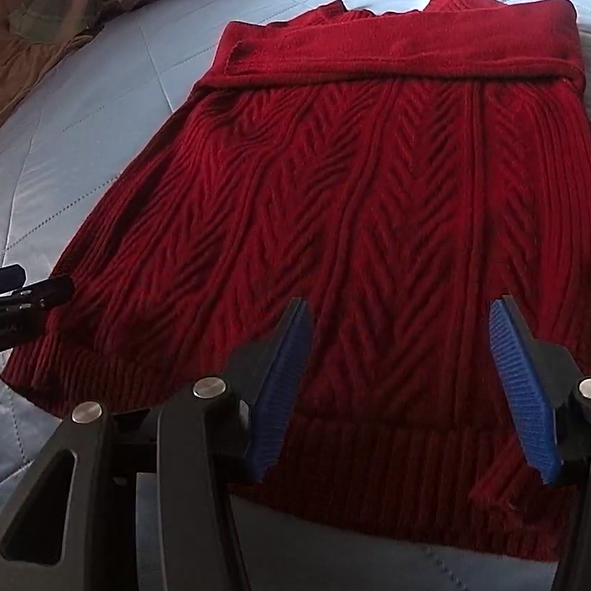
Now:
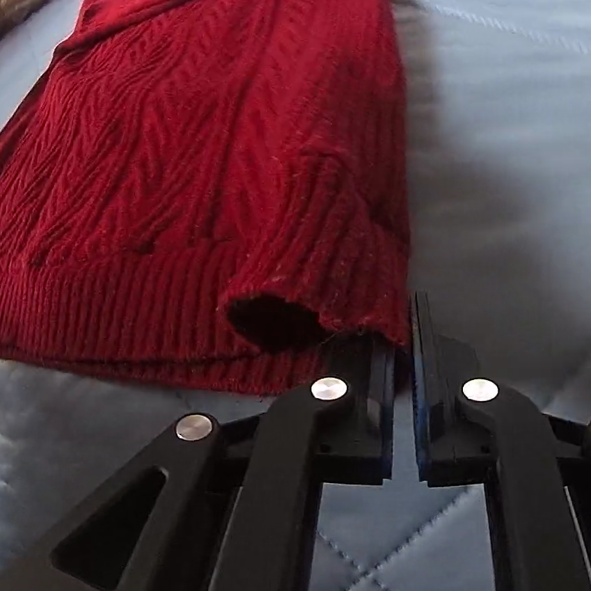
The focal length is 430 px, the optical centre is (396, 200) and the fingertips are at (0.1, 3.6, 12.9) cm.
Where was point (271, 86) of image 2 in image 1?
[516, 266]
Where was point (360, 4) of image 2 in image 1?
[582, 173]
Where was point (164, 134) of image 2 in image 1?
[387, 278]
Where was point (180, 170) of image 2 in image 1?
[415, 333]
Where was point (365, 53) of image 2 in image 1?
out of view
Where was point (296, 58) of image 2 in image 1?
[532, 233]
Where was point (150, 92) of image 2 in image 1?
[358, 212]
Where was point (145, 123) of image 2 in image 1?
[358, 254]
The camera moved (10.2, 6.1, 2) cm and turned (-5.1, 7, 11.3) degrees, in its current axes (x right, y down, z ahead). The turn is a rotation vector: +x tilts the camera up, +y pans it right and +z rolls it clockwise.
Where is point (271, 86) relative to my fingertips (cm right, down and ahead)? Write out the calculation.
In image 1: (516, 266)
Lens distortion: small
With the camera's turn undone = (516, 266) rotated by (5.1, -7, -11.3) degrees = (467, 207)
Parallax in x = 467 - 271 = 196 px
Pixels from centre = 467 - 396 = 71 px
Depth = (focal length · move right - pixels from centre · move ahead) / parallax = (430 · 10.2 - 71 · 2) / 196 = (4386 - 142) / 196 = 4244 / 196 = 21.7 cm
Right of the camera ≈ -6.7 cm
Down from the camera ≈ -6.1 cm
Offset = (right, down, depth) - fingertips = (-6.7, -6.1, 21.7) - (0.1, 3.6, 12.9) = (-6.8, -9.7, 8.8) cm
Would the fingertips close on that exact spot? no
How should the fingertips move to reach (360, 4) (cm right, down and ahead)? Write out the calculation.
In image 1: (582, 173)
Lens distortion: too large to triangulate
Estimated depth ≈ 24.9 cm
Right of the camera ≈ -2.3 cm
Down from the camera ≈ -12.3 cm
Offset = (right, down, depth) - fingertips = (-2.3, -12.3, 24.9) - (0.1, 3.6, 12.9) = (-2.4, -15.9, 12.0) cm
Would the fingertips close on that exact spot? no
